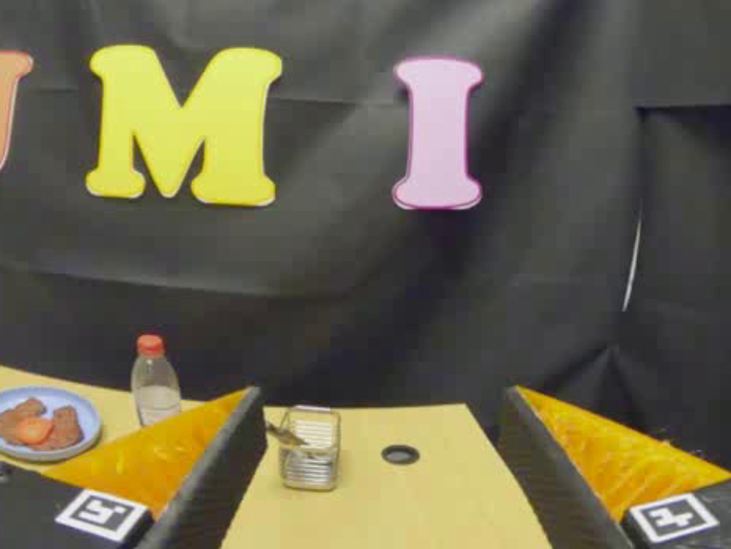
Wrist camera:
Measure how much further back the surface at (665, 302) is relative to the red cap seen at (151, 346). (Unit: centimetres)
approx. 26 centimeters

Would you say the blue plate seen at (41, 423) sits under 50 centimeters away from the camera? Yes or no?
no

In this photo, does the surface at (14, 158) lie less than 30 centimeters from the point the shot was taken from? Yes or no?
no

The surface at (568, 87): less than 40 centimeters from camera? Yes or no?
no

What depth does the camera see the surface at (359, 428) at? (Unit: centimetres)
approx. 79 centimeters

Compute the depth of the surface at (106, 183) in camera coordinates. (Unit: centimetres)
approx. 82 centimeters

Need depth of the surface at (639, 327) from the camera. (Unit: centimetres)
approx. 91 centimeters

